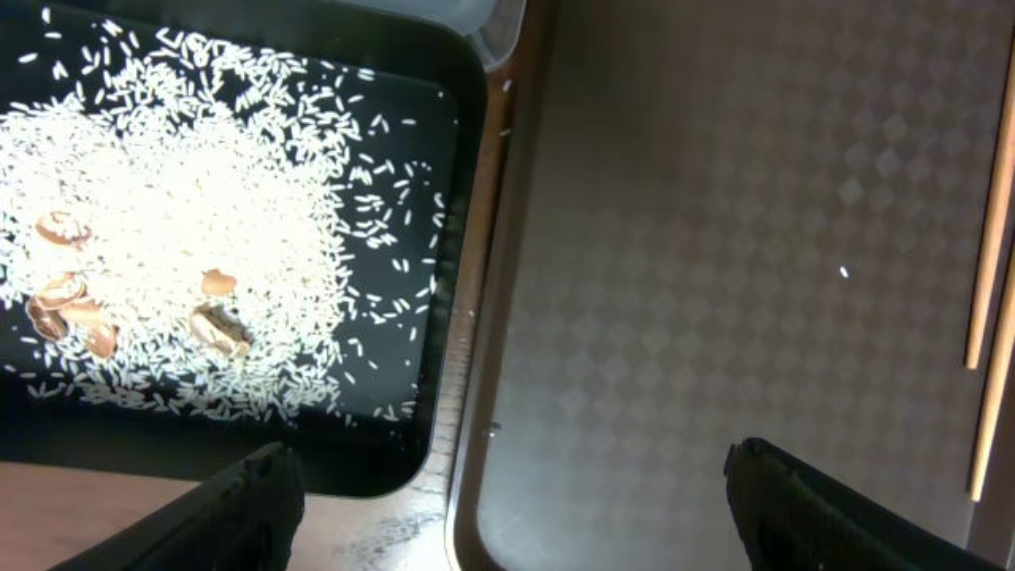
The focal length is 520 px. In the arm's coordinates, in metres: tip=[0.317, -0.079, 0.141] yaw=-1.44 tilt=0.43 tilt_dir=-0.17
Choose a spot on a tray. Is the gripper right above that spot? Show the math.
Tray: at (731, 272)
Going straight down, the gripper lands at: (466, 344)
Gap right in the image ≈ 0.132 m
Gap up in the image ≈ 0.034 m
Image right, in the arm's axes = (cos(yaw), sin(yaw)) = (cos(-1.44), sin(-1.44)) = (0.130, -0.991)
Image up, in the arm's axes = (-sin(yaw), cos(yaw)) = (0.991, 0.130)
Move = gap right × image right + gap up × image up = 0.132 × (0.130, -0.991) + 0.034 × (0.991, 0.130) = (0.051, -0.126) m
Goal = tip + move = (0.317, -0.079) + (0.051, -0.126) = (0.368, -0.205) m
Distance to move = √(0.051² + (-0.126)²) = 0.136 m
Lined up (within 0.02 m)? 0.136 ≥ 0.02, so no
